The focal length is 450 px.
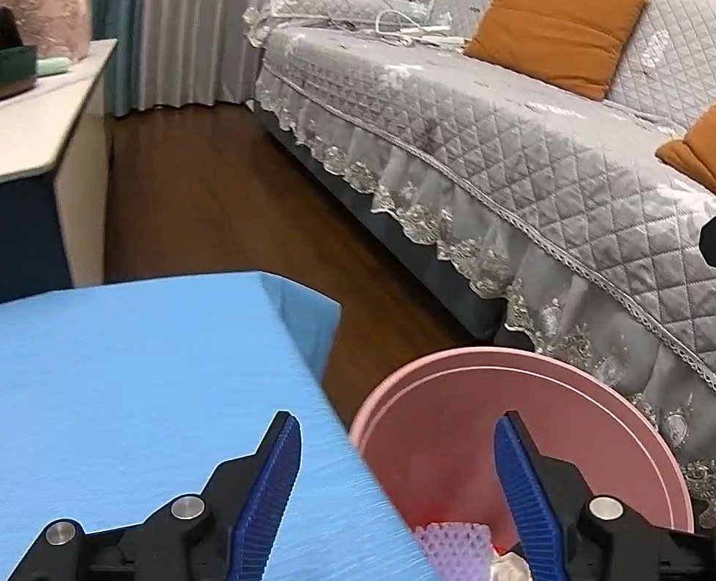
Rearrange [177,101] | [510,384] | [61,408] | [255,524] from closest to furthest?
[255,524] < [61,408] < [510,384] < [177,101]

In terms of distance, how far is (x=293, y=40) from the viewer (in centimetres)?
117.8

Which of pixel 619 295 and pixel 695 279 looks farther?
pixel 619 295

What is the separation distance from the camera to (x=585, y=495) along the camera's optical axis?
74 millimetres

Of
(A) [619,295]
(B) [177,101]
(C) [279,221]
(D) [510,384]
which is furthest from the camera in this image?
(B) [177,101]

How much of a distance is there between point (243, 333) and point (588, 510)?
0.241 metres

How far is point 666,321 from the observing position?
39.2 cm

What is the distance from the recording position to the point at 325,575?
16.2 cm

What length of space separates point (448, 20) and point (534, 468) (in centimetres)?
181.0

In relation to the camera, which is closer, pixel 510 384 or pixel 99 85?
pixel 510 384

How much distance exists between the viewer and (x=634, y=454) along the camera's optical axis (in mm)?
294

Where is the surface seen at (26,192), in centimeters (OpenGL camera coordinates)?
(-21.3, 6.4, -22.8)

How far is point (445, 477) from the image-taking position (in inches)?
15.43

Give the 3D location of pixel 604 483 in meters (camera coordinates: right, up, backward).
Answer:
(0.204, -0.162, -0.315)

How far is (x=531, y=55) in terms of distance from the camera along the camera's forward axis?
1.071 meters

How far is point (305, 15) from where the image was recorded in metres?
1.387

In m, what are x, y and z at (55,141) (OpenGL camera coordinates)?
(-0.221, 0.109, -0.263)

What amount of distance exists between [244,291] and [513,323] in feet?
1.314

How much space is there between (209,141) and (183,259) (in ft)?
2.686

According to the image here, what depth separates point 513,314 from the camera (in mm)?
589

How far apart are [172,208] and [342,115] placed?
0.485 metres

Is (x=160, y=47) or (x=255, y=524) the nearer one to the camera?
(x=255, y=524)

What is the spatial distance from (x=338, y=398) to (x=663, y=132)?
84.6 cm
